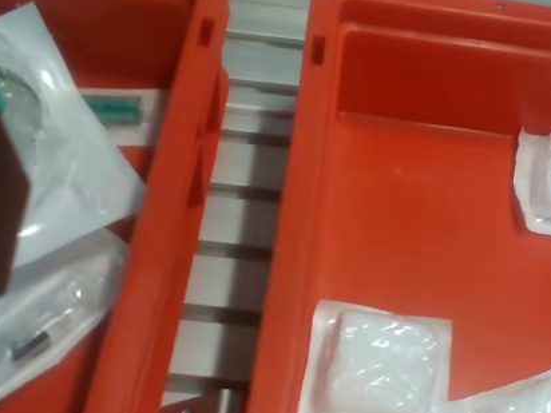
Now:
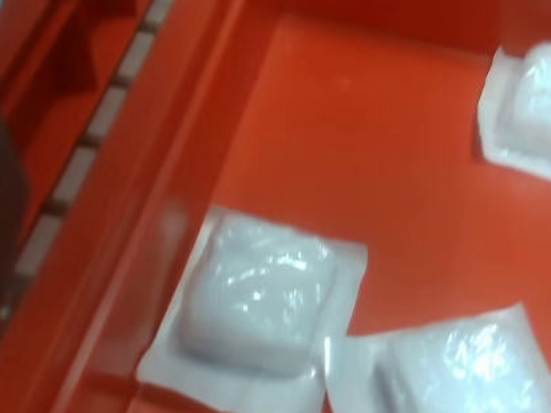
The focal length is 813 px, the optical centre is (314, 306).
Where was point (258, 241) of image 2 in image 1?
[375, 331]
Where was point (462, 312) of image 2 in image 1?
[532, 367]
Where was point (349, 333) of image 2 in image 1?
[450, 398]
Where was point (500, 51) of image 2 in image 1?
[523, 132]
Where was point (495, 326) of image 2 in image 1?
out of view
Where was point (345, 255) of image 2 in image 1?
[434, 330]
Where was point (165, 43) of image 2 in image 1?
[291, 185]
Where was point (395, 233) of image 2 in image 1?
[466, 303]
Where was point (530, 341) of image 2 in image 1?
out of view
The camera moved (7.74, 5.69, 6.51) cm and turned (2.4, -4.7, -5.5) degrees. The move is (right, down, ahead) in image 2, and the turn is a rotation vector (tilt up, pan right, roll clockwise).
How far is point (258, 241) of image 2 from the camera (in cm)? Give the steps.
Match in image 1: (375, 331)
Lens distortion: small
With the camera's turn undone = (375, 331) rotated by (-2.4, 4.7, 5.5) degrees = (438, 375)
Shift in x = 438 - 258 = 180 px
Pixels from centre = 438 - 314 = 124 px
Depth = (focal length * move right - pixels from centre * move ahead) / shift = (813 * 7.74 - 124 * 6.51) / 180 = (6292.62 - 807.24) / 180 = 5485.38 / 180 = 30.5 cm
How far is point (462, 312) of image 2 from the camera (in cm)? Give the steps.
Match in image 1: (532, 367)
Lens distortion: small
With the camera's turn undone = (532, 367) rotated by (-2.4, 4.7, 5.5) degrees = (598, 428)
Shift in x = 598 - 462 = 136 px
Pixels from centre = 598 - 314 = 284 px
Depth = (focal length * move right - pixels from centre * move ahead) / shift = (813 * 7.74 - 284 * 6.51) / 136 = (6292.62 - 1848.84) / 136 = 4443.78 / 136 = 32.7 cm
